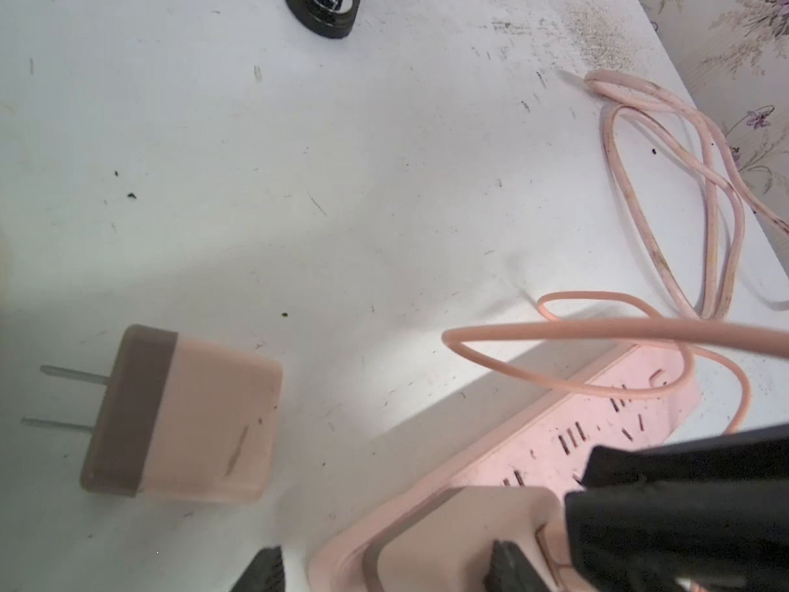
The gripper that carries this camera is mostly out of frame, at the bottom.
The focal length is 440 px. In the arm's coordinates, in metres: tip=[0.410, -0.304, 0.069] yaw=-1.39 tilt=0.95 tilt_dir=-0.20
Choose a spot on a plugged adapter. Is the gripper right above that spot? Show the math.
Plugged adapter: at (189, 407)
Going straight down, the gripper lands at: (316, 552)
Error right in the image ≈ -0.043 m
Error up in the image ≈ 0.035 m
Image right, in the arm's axes = (cos(yaw), sin(yaw)) = (cos(-1.39), sin(-1.39)) = (0.180, -0.984)
Image up, in the arm's axes = (-sin(yaw), cos(yaw)) = (0.984, 0.180)
Move = error right × image right + error up × image up = -0.043 × (0.180, -0.984) + 0.035 × (0.984, 0.180) = (0.027, 0.049) m
Goal = tip + move = (0.410, -0.304) + (0.027, 0.049) = (0.437, -0.255) m
Distance to move = √(0.027² + 0.049²) = 0.056 m
Lined up (within 0.02 m)? 0.056 ≥ 0.02, so no
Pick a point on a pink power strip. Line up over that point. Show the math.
Pink power strip: at (537, 448)
Going straight down, the gripper lands at: (316, 552)
Error right in the image ≈ 0.084 m
Error up in the image ≈ 0.032 m
Image right, in the arm's axes = (cos(yaw), sin(yaw)) = (cos(-1.39), sin(-1.39)) = (0.180, -0.984)
Image up, in the arm's axes = (-sin(yaw), cos(yaw)) = (0.984, 0.180)
Move = error right × image right + error up × image up = 0.084 × (0.180, -0.984) + 0.032 × (0.984, 0.180) = (0.047, -0.077) m
Goal = tip + move = (0.410, -0.304) + (0.047, -0.077) = (0.457, -0.381) m
Distance to move = √(0.047² + (-0.077)²) = 0.090 m
Lined up to begin with (within 0.02 m)? 0.090 ≥ 0.02, so no
